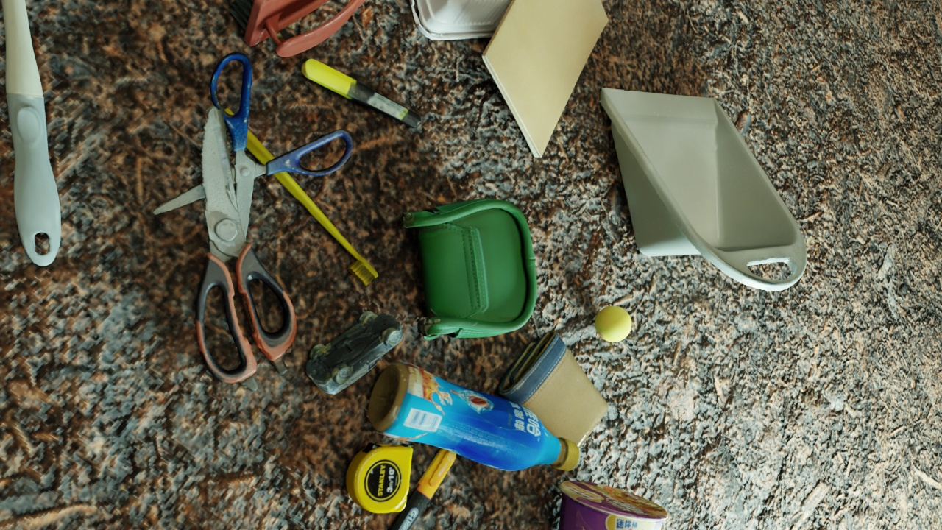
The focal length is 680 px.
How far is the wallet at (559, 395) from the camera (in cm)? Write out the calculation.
Opposite edges: (519, 355), (600, 419)
Physical span across the view ≈ 10.8 cm
Apparent span = sqrt((600 - 519)^2 + (419 - 355)^2) = 103 px
Depth = focal length * physical span / apparent span = 680 * 10.8 / 103 = 71.3 cm
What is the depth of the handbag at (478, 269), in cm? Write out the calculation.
Opposite edges: (470, 200), (470, 338)
Physical span across the view ≈ 13.0 cm
Apparent span = 338 - 200 = 138 px
Depth = focal length * physical span / apparent span = 680 * 13.0 / 138 = 64.1 cm
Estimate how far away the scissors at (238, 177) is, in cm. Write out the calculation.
Opposite edges: (252, 82), (154, 213)
Physical span across the view ≈ 13.3 cm
Apparent span = sqrt((252 - 154)^2 + (213 - 82)^2) = 164 px
Depth = focal length * physical span / apparent span = 680 * 13.3 / 164 = 55.1 cm
